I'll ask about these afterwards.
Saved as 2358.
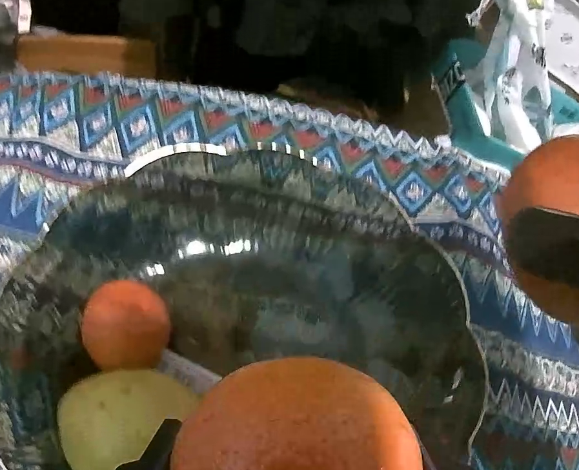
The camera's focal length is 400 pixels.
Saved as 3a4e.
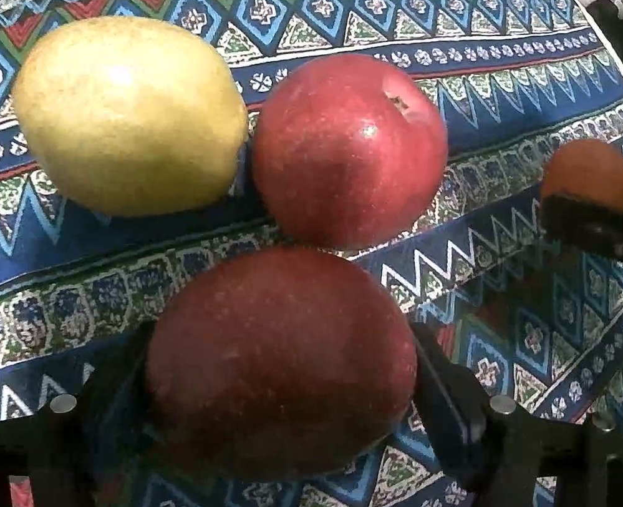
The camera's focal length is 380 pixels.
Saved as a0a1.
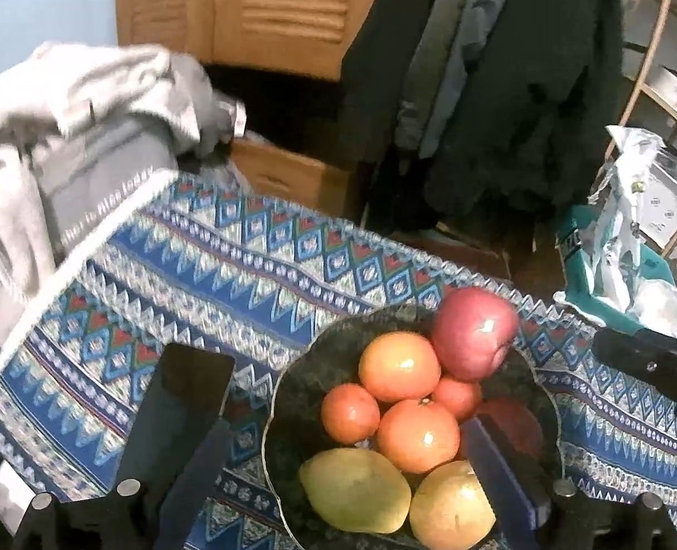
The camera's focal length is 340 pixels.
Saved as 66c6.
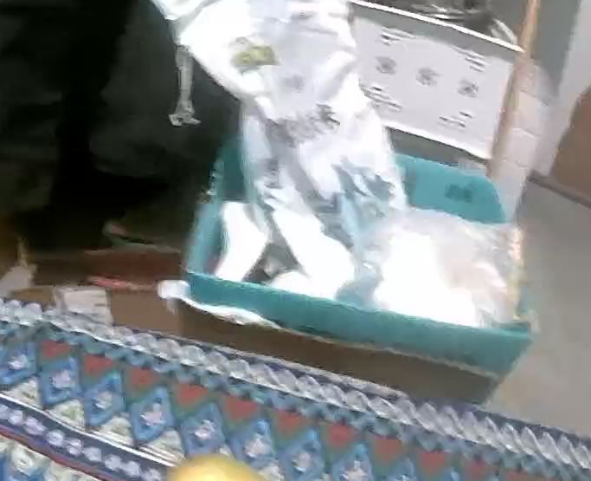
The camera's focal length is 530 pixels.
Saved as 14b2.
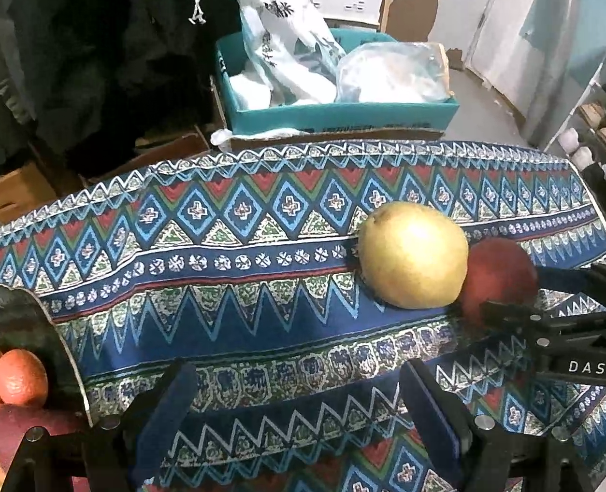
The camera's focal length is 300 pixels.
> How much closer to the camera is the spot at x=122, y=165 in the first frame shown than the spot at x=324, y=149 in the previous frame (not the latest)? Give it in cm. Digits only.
28.8
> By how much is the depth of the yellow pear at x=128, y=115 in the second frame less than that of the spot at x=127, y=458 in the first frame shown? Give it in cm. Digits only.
3.2
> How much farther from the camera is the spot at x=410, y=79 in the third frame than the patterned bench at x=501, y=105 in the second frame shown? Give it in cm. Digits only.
26.0
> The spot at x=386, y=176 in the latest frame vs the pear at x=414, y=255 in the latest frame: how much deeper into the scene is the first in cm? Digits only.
8.9
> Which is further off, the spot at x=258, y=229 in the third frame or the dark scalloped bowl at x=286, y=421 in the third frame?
spot at x=258, y=229 in the third frame
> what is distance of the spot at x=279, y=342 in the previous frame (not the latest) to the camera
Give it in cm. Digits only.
51.2
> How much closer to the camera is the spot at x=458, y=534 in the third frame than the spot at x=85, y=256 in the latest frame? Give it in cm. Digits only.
3.2
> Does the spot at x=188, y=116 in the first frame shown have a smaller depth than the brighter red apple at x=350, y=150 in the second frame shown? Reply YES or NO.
NO
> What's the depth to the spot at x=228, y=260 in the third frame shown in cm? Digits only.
35.6
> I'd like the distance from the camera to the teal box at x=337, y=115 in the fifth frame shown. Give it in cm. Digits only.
35.4
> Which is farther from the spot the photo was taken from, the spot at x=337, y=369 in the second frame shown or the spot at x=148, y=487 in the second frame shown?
spot at x=148, y=487 in the second frame shown
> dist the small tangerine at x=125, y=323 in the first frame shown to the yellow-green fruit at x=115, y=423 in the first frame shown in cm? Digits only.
5.4
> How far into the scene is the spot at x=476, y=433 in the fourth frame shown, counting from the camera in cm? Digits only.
36.2
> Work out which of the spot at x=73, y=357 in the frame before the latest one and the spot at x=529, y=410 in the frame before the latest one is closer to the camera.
spot at x=73, y=357 in the frame before the latest one
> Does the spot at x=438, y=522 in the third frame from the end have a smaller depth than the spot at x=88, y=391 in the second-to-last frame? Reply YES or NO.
YES
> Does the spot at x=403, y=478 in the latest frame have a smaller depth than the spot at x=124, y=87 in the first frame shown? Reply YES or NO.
YES
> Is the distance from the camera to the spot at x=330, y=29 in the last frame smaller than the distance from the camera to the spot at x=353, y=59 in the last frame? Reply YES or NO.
NO
